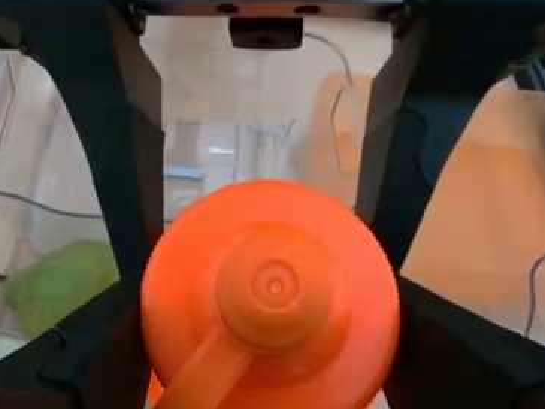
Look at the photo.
The distance from the camera to the wide cap collar near [172, 314] is 8.2 cm.
The distance from the camera to point [67, 306] is 26.8 cm.
As the crow flies, point [67, 306] to the wide cap collar near [172, 314] is 21.6 cm.
